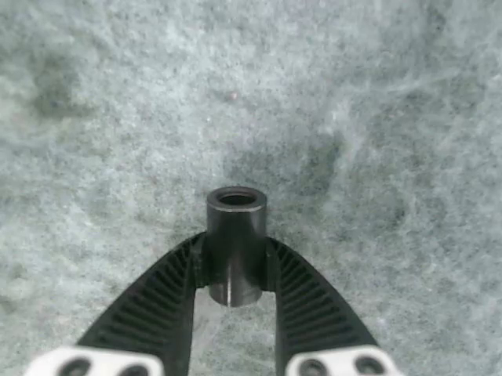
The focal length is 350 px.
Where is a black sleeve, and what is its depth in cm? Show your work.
Position in the image: (236, 220)
Edges: (235, 186), (236, 306)
Apparent size = √((236 − 235)² + (306 − 186)²) = 120 px
Physical size ≈ 4.0 cm
Depth = focal length × physical size ÷ apparent size = 350 × 4.0 ÷ 120 = 11.7 cm
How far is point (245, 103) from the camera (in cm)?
12.5
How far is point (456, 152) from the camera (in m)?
0.130
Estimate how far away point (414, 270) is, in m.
0.138
